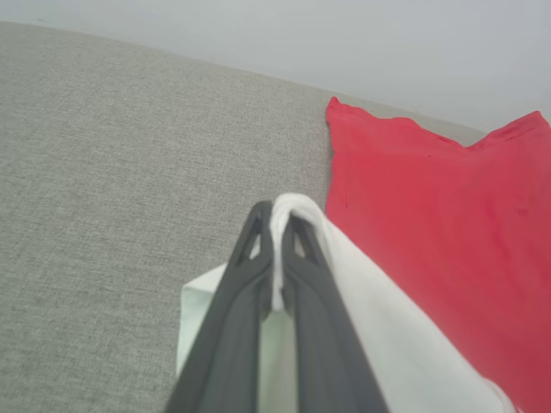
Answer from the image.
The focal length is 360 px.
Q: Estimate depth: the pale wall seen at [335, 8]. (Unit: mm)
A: 508 millimetres
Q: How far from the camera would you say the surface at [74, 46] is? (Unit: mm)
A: 361 millimetres
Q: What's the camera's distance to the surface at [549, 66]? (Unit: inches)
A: 21.5 inches
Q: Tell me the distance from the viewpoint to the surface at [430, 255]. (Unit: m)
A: 0.235 metres
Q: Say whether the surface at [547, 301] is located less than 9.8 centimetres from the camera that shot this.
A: nope
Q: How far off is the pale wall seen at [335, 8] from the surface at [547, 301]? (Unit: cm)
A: 46.6 centimetres
